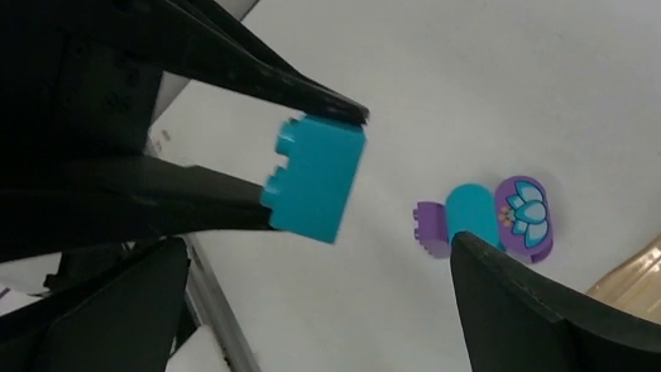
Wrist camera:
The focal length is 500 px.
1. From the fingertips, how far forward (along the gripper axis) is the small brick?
0.138 m
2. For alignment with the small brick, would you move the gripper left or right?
right
